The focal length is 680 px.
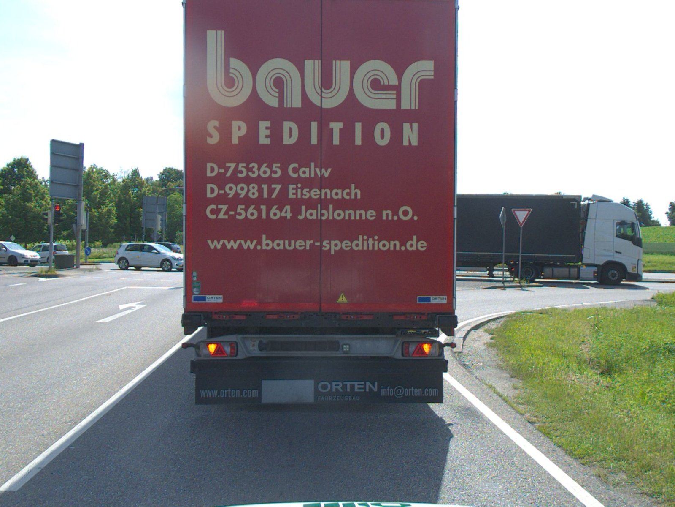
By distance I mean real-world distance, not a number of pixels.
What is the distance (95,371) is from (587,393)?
5.70 m

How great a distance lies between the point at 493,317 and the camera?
51.3 feet

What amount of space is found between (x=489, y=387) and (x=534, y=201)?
85.0 feet

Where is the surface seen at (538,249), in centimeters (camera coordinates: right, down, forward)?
(945, -20, 3224)

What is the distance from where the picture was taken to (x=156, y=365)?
8.72 meters

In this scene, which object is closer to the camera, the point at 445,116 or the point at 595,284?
the point at 445,116

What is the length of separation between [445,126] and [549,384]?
3458mm

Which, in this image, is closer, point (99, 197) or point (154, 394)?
point (154, 394)

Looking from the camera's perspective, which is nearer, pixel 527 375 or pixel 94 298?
pixel 527 375

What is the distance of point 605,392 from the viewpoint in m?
7.69

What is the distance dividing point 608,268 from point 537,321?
60.2 ft

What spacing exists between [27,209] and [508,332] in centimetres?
6799

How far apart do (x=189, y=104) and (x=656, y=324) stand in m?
12.1

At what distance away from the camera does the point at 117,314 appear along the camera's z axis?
48.1ft

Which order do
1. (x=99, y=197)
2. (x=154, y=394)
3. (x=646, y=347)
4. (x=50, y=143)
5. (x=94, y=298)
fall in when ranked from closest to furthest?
(x=154, y=394), (x=646, y=347), (x=94, y=298), (x=50, y=143), (x=99, y=197)

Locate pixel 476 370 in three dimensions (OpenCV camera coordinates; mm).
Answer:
(1868, 1496, 9222)

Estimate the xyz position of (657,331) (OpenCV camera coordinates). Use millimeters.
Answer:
(6055, 1396, 13069)

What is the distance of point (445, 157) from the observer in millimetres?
6349

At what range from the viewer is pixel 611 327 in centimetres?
1403

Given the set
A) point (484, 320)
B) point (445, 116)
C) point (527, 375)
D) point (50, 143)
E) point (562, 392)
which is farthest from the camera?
point (50, 143)

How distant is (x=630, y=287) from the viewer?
29.6 metres

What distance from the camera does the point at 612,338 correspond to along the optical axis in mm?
12624

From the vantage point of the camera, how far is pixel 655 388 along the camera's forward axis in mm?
8412
